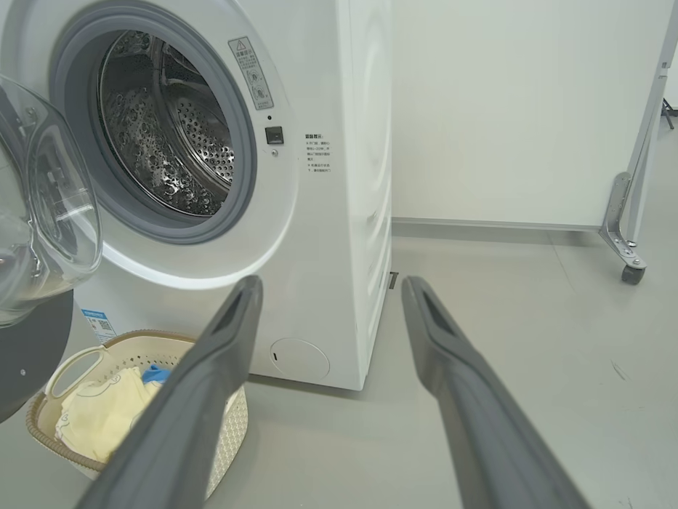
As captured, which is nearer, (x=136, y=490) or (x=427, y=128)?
(x=136, y=490)

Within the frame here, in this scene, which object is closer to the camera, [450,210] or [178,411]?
[178,411]

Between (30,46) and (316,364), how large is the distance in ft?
2.089

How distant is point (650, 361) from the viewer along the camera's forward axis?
0.685 m

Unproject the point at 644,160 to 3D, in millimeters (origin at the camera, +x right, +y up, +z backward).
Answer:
(768, 236, -934)

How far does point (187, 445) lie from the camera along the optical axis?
2.37 inches

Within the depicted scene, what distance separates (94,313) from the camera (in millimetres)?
685

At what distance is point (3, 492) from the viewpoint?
0.504 m

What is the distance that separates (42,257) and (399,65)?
872mm

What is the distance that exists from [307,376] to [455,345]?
0.593m

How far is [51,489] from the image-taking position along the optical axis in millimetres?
510

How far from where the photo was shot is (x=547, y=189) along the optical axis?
1.002 meters

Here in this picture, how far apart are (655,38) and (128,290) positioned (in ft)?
3.942

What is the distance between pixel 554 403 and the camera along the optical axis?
615 mm

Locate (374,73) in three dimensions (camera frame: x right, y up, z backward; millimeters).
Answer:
(53, 274, -566)

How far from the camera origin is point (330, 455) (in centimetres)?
55.1

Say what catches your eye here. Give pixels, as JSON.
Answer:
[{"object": "steel drum", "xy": [166, 138]}]

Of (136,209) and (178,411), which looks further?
(136,209)
